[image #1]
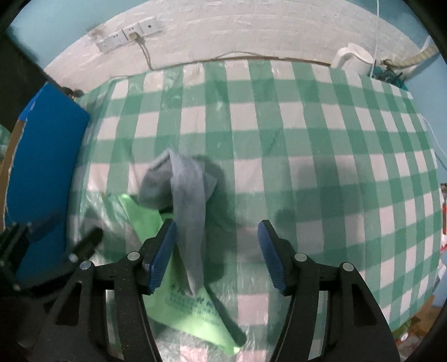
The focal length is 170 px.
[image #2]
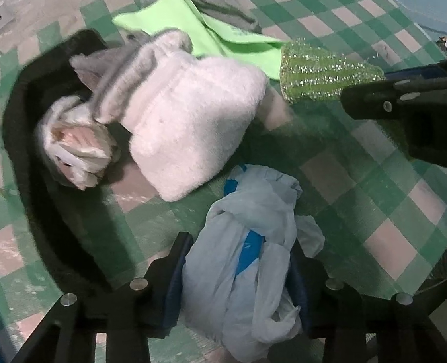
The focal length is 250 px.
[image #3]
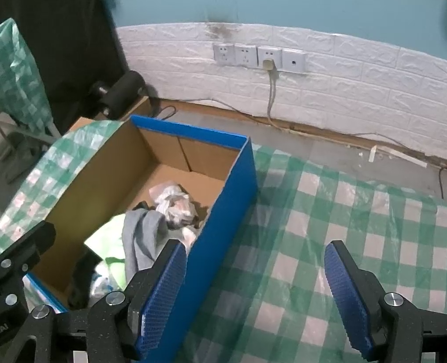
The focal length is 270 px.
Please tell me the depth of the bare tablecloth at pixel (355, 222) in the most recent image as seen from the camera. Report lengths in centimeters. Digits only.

36.4

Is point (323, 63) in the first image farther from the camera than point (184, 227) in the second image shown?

yes

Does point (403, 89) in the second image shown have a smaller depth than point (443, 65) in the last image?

yes

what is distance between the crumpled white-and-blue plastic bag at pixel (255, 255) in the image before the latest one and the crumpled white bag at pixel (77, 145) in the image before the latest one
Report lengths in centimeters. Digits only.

11.1

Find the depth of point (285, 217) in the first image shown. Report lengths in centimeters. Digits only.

16.3

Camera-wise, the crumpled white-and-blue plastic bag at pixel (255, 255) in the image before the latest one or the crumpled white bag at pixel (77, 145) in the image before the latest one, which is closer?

crumpled white-and-blue plastic bag

